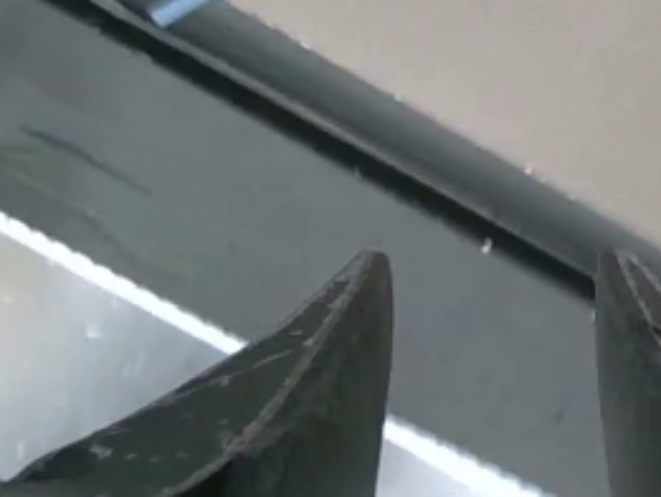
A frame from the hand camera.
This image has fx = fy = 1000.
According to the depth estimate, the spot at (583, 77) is 12.9 inches from the camera.
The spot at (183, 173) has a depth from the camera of 16.3 inches.
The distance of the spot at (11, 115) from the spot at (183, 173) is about 2.9 inches.
